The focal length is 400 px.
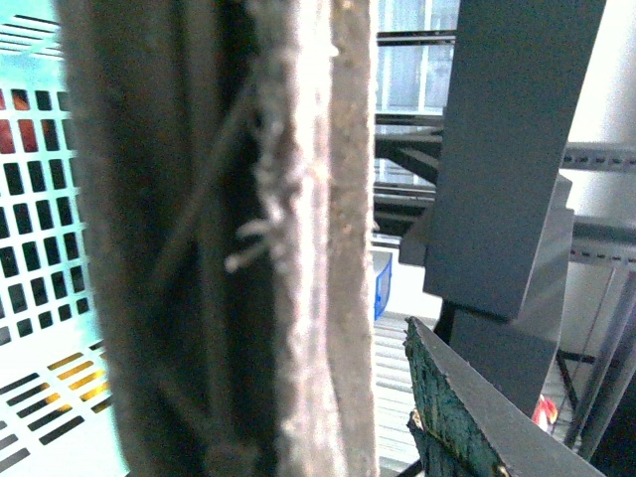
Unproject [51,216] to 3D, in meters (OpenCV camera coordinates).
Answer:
(-0.197, -0.021, 0.291)

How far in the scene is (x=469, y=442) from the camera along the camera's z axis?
0.228 ft

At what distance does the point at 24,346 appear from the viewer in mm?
289

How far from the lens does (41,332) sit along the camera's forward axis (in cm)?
29.8

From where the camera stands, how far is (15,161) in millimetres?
264

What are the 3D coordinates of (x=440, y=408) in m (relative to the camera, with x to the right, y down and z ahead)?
(0.025, 0.033, 0.079)

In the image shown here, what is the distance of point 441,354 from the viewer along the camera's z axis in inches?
3.22

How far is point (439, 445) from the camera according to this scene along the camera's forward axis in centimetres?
8.0

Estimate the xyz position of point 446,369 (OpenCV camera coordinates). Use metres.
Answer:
(0.025, 0.025, 0.078)

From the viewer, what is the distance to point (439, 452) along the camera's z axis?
8.1 cm

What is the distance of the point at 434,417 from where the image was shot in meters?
0.08

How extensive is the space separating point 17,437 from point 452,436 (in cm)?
29.3

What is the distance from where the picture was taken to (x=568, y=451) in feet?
0.20
